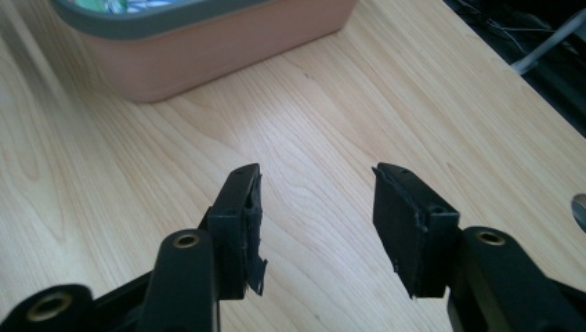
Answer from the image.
The surface at (353, 280) appears at a camera distance of 21.8 cm.
The surface at (582, 183) appears at a camera distance of 30.7 cm.
The surface at (46, 115) appears at a camera distance of 22.3 cm.
The surface at (221, 61) appears at a camera distance of 24.5 cm.
The surface at (96, 292) appears at a camera distance of 18.3 cm.
The surface at (98, 260) appears at a camera distance of 19.0 cm.
